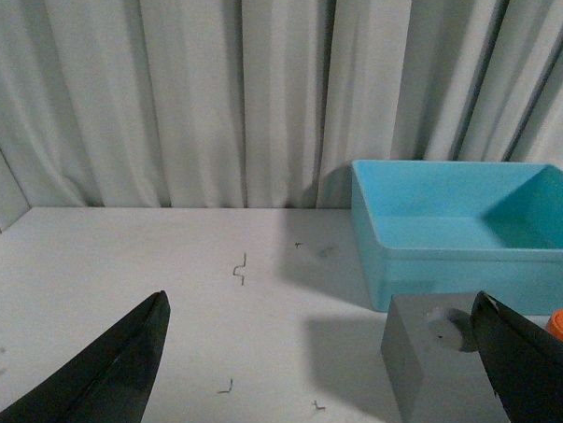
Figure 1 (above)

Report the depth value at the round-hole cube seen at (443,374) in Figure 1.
The depth is 27.9 cm.
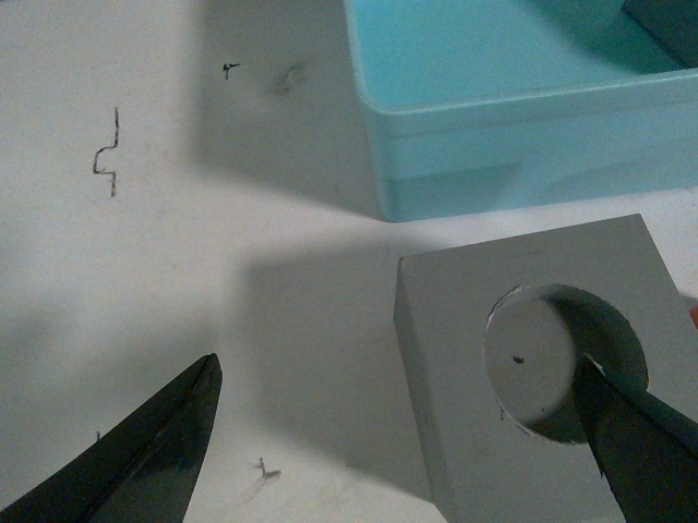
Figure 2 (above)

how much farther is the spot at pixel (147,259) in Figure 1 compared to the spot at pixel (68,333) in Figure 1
It's 11.5 cm farther away.
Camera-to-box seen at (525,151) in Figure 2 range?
Roughly 18.4 cm from the viewpoint.
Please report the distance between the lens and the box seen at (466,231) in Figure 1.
I'd say 60.1 cm.
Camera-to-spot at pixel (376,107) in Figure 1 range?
Depth: 54.9 cm.
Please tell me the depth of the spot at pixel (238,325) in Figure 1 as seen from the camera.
It's about 43.1 cm away.
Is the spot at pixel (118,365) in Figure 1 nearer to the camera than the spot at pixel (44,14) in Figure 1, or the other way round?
Going with the spot at pixel (118,365) in Figure 1.
